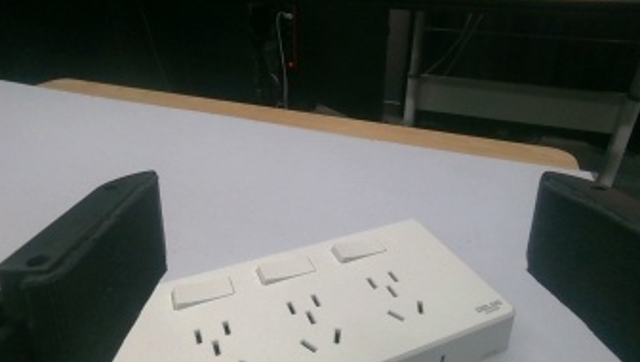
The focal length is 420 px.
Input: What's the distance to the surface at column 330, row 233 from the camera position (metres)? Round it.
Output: around 0.29 metres
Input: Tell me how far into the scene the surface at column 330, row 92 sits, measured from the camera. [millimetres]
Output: around 2261 millimetres
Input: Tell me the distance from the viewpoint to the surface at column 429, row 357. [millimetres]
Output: around 189 millimetres
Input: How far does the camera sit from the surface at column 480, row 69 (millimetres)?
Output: around 2008 millimetres
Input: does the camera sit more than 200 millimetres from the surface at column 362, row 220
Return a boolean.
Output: true
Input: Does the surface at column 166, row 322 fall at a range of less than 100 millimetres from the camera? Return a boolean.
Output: false
